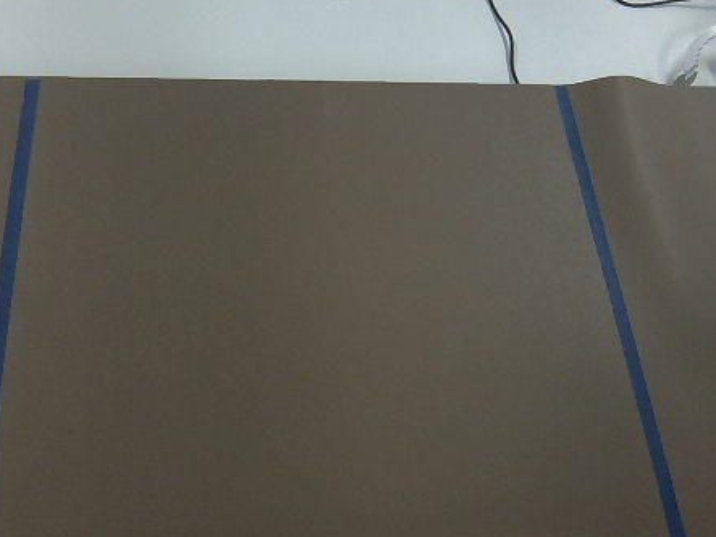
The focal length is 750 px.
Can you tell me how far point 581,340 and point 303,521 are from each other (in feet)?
0.712

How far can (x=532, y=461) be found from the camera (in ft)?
1.505

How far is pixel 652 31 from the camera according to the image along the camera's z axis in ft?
2.610

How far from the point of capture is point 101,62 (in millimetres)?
692

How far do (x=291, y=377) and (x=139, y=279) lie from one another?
117 mm

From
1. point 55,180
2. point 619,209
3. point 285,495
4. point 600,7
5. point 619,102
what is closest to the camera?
point 285,495

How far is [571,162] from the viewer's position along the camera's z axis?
1.860ft

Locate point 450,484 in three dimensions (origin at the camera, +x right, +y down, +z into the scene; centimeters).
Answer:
(5.5, 12.9, 44.7)

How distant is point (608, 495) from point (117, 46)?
1.856 ft

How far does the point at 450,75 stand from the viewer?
0.735 m

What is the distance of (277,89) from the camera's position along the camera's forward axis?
0.566 meters

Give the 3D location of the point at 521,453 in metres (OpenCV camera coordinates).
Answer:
(0.101, 0.115, 0.460)

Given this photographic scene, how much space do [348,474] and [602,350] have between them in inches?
7.49

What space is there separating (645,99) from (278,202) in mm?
313

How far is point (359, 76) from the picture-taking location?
2.365ft

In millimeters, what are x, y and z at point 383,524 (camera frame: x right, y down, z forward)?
(15, 148, 433)

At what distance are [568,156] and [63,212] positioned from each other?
0.363 m

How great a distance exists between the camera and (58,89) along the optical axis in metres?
0.545

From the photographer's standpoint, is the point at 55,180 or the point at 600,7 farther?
the point at 600,7

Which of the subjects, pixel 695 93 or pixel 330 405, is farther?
pixel 695 93

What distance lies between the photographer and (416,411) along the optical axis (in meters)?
0.466

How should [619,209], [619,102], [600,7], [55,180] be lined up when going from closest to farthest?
[55,180], [619,209], [619,102], [600,7]

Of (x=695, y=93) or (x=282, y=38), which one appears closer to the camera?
(x=695, y=93)
